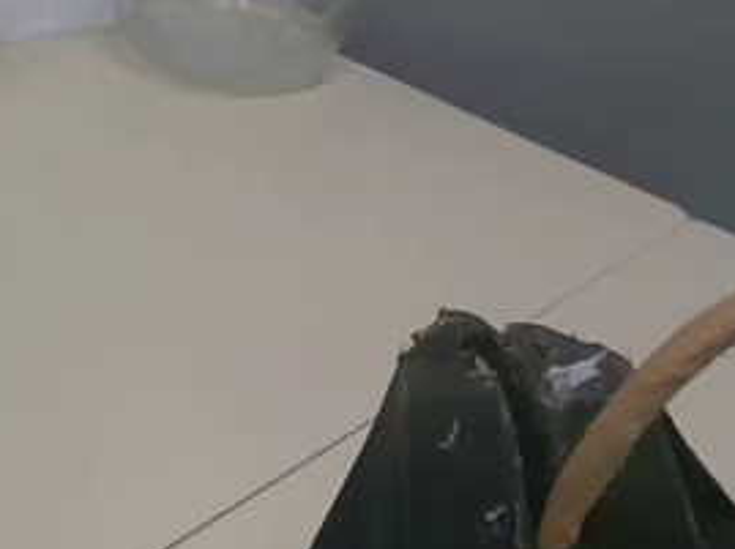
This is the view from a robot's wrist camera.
### Which lies at a shorter distance from the camera: pixel <12, 479> or pixel <575, 266>?
Options: pixel <12, 479> | pixel <575, 266>
pixel <12, 479>

### Guess how far pixel <597, 263> is from the lens.
Options: 239 cm | 148 cm | 92 cm | 57 cm
57 cm

### Find the distance between pixel <556, 408> and the camera.
Options: 3 cm | 8 cm
8 cm

